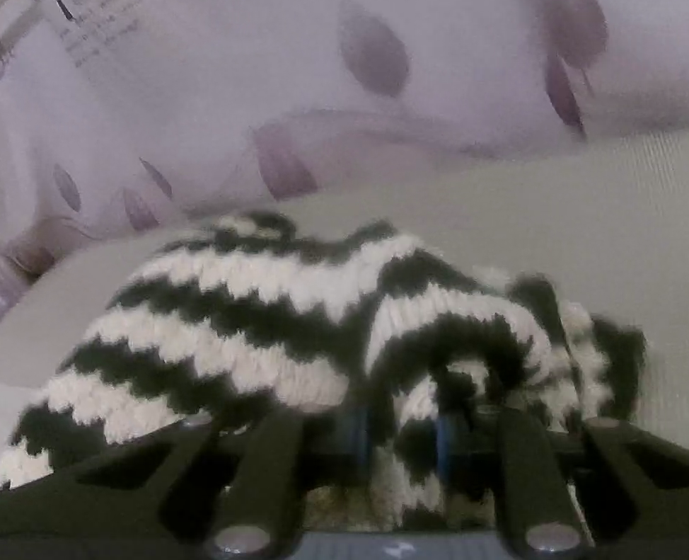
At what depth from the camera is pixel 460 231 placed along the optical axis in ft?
1.138

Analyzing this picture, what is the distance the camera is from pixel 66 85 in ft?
1.736

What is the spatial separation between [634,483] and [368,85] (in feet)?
1.265

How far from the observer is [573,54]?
0.987 ft

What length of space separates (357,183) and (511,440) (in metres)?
0.407

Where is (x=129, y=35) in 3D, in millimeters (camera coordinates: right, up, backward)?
(-207, 223, -424)

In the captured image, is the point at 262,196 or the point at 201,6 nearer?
the point at 201,6

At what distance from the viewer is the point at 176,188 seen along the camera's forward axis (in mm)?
556

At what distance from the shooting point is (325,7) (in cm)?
36.4

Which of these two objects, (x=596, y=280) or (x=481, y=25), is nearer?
(x=596, y=280)

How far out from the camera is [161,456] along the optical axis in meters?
0.082

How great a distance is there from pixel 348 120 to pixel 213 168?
0.536 ft

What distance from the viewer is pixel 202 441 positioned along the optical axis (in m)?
0.084

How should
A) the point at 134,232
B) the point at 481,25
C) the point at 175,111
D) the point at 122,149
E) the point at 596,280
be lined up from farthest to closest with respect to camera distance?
the point at 134,232 → the point at 122,149 → the point at 175,111 → the point at 481,25 → the point at 596,280

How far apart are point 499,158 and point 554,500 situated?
0.372 m

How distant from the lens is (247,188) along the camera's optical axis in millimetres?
521

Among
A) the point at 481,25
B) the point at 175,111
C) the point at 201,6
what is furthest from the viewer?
the point at 175,111

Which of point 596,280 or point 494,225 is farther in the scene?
point 494,225

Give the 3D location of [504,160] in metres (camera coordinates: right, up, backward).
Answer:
(0.126, 0.095, -0.395)

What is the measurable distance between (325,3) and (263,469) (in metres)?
0.372

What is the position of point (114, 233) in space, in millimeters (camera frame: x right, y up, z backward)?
(-323, 61, -685)

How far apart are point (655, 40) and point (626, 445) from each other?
0.299m

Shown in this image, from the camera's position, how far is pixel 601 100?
0.314 meters
